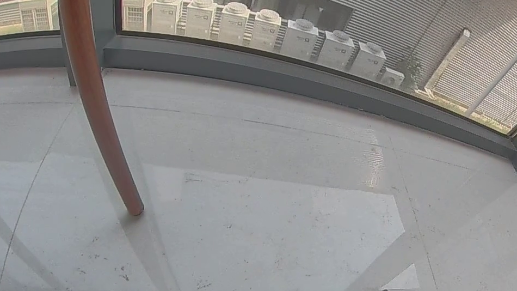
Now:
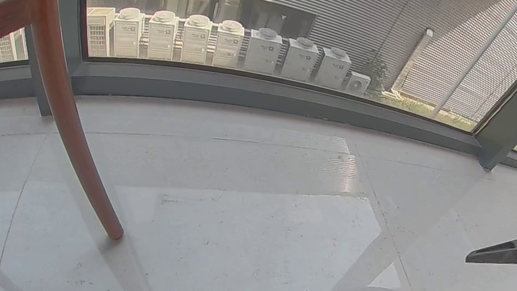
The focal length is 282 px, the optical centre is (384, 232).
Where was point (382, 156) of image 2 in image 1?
[417, 152]
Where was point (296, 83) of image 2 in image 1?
[332, 70]
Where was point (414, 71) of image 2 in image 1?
[449, 71]
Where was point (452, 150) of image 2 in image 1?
[487, 151]
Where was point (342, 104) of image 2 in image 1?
[378, 96]
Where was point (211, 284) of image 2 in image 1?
[230, 270]
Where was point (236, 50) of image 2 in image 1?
[272, 40]
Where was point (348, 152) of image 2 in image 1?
[381, 145]
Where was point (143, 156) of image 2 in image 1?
[171, 132]
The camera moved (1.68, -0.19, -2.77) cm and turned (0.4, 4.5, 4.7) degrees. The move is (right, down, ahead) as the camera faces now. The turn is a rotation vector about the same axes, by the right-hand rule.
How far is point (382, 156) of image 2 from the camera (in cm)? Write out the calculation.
Match in image 1: (417, 152)
Lens distortion: small
Without the rotation = (417, 152) rotated by (-0.4, -4.5, -4.7) degrees = (388, 153)
Parallax in x = 388 - 382 = 6 px, too small to triangulate
Depth ≈ 81.6 cm
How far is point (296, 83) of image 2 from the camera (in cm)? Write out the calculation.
Match in image 1: (332, 70)
Lens distortion: too large to triangulate
Depth ≈ 70.5 cm
